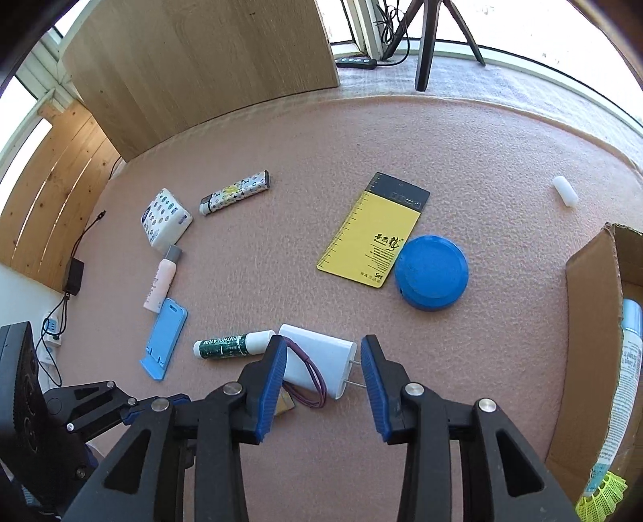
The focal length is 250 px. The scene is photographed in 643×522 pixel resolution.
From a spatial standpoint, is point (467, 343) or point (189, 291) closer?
point (467, 343)

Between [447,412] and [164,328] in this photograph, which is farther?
[164,328]

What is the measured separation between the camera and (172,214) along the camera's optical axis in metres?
0.217

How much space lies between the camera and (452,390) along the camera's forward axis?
0.421 ft

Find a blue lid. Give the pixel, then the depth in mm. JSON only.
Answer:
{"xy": [432, 277], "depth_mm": 143}

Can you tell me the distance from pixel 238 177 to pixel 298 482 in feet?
0.944

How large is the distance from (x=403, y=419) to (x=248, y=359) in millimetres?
134

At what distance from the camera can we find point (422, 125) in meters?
0.201

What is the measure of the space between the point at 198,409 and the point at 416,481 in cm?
7.1

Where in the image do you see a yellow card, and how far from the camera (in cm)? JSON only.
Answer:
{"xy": [374, 241], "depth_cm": 17.4}

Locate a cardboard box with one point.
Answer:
(590,321)

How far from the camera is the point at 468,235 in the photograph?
157 millimetres

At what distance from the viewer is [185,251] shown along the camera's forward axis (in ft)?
0.752

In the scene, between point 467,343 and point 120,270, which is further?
point 120,270

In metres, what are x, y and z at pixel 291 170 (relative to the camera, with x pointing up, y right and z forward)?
(0.105, -0.030, 0.223)

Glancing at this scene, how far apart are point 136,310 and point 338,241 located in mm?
243

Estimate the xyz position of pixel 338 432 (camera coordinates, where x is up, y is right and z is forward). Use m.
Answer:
(-0.099, 0.010, 0.139)

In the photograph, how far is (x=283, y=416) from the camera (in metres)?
0.151

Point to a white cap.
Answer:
[564, 191]

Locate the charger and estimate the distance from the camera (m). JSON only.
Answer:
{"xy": [322, 353], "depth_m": 0.138}

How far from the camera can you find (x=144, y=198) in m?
0.308

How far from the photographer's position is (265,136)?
259mm
